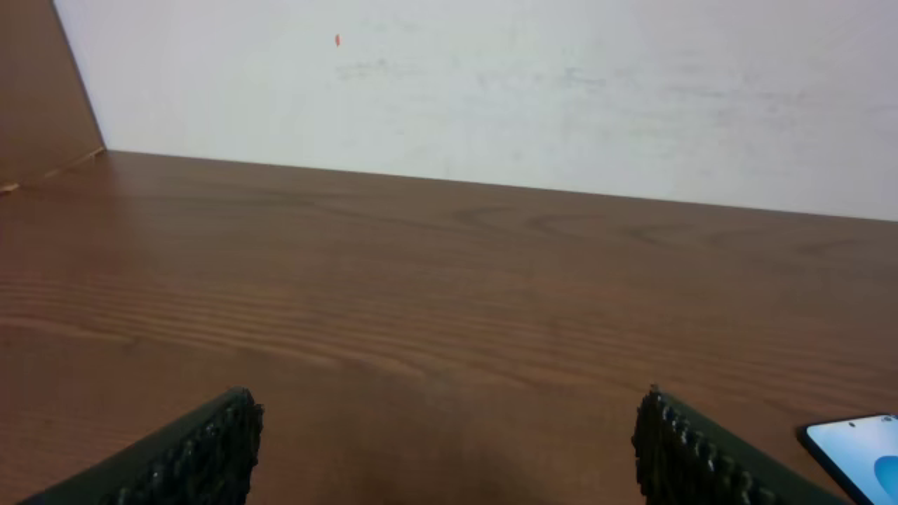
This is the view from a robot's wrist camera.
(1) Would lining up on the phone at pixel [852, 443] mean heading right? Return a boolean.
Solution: true
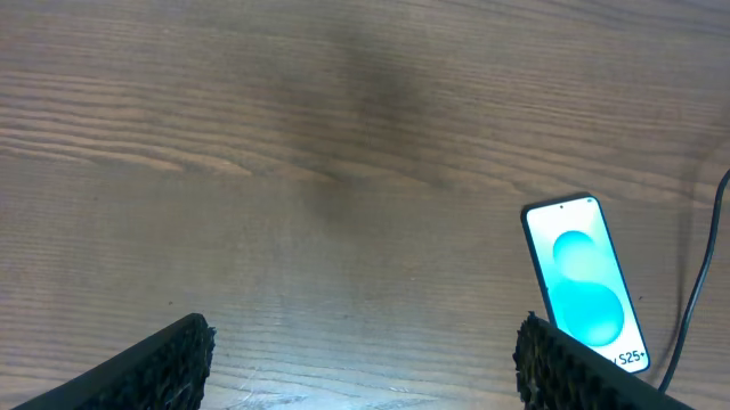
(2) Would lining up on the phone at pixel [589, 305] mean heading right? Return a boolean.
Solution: true
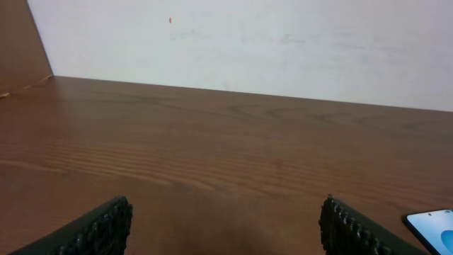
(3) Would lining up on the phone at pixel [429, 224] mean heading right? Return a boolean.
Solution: true
